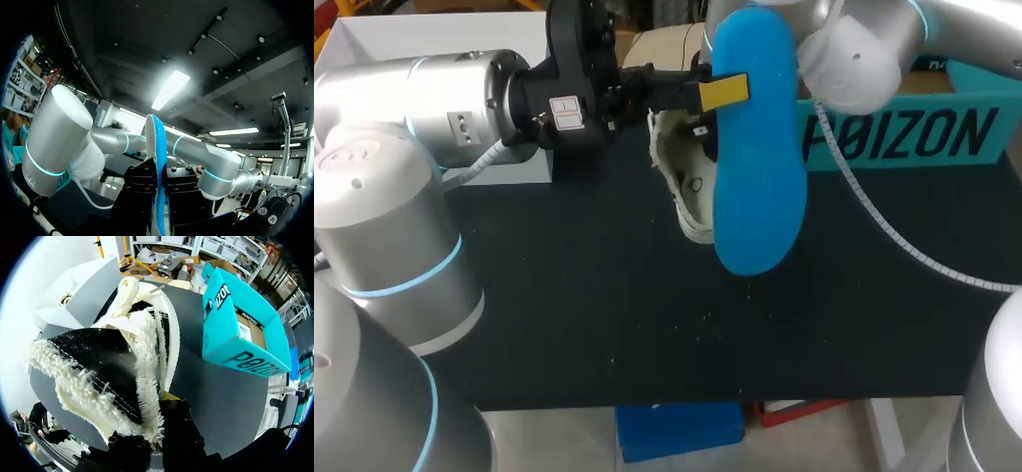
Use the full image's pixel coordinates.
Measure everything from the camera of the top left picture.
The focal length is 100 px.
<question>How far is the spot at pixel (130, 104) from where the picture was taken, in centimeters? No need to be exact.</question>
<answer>420</answer>
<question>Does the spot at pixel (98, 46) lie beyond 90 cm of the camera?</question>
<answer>Yes</answer>
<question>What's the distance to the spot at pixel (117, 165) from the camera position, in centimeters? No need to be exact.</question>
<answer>143</answer>
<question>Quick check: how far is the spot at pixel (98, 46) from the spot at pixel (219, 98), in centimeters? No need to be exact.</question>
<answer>376</answer>
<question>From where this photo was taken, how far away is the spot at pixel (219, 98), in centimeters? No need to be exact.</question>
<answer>257</answer>
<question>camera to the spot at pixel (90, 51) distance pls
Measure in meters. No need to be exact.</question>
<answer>1.99</answer>
